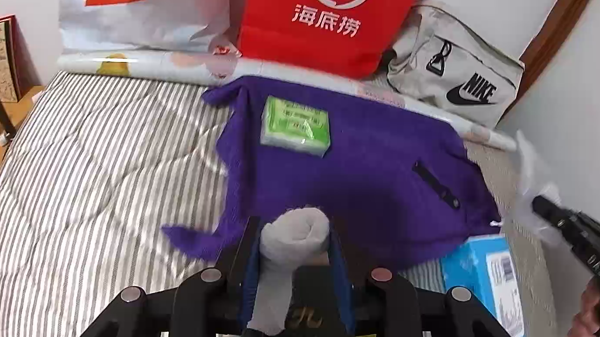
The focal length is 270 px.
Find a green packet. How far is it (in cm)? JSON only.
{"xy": [293, 125], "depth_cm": 28.2}
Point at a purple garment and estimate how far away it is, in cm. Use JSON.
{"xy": [365, 183], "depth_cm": 30.1}
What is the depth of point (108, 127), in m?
0.245
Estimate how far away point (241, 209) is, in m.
0.209
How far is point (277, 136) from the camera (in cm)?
27.5
